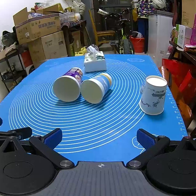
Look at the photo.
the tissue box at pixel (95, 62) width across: 8.7 centimeters
